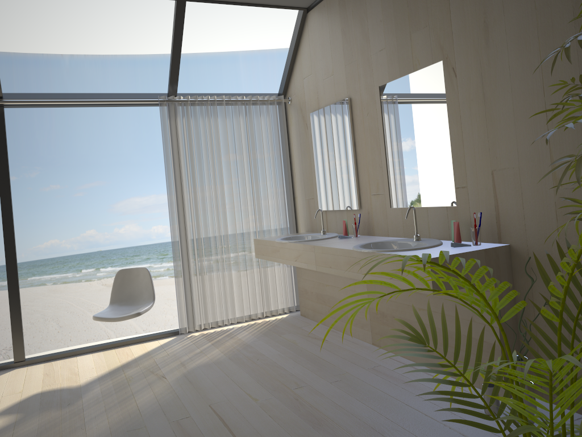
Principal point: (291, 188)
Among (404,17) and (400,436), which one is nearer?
(400,436)

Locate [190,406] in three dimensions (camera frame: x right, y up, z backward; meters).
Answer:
(-0.57, -1.23, -2.84)

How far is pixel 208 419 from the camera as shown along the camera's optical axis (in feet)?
8.72

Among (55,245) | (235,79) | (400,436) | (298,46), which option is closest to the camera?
(400,436)

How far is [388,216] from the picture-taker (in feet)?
11.7

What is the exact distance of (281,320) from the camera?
4.62 metres

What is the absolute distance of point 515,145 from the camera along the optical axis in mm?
2547

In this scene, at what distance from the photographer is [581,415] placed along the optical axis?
2327 millimetres

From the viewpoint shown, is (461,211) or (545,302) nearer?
(545,302)

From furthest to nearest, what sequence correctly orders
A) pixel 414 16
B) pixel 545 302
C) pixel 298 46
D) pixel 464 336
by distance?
pixel 298 46
pixel 414 16
pixel 464 336
pixel 545 302

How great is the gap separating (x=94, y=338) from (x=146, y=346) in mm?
10681

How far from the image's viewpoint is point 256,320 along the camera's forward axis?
4712mm

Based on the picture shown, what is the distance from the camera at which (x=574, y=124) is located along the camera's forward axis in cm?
225

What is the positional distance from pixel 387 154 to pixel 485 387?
246 centimetres

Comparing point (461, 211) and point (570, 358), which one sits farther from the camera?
point (461, 211)

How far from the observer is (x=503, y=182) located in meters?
2.63

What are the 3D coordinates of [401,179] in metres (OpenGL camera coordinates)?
(0.75, 0.06, -3.42)

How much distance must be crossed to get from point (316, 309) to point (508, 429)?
3240 mm

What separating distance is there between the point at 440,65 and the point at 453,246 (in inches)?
42.6

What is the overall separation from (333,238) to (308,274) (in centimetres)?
74

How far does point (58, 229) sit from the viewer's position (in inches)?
528

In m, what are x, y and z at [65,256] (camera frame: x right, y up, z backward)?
(-6.03, -1.83, -13.44)

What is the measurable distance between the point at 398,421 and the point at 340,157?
2143 millimetres
